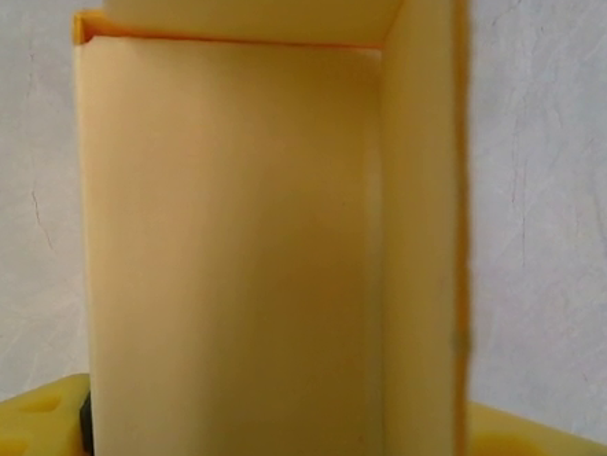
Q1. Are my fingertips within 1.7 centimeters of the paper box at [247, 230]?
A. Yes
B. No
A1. B. No

